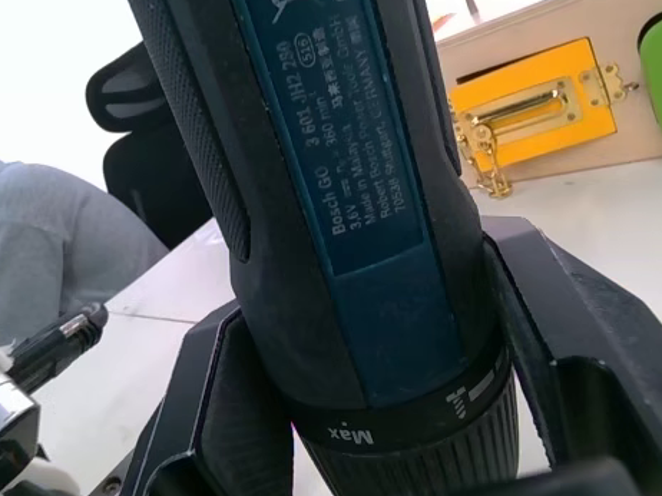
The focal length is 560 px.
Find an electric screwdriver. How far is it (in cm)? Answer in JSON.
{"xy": [284, 20], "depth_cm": 5.8}
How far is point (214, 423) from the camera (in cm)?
6.4
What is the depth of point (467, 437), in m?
0.079
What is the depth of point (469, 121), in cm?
37.2
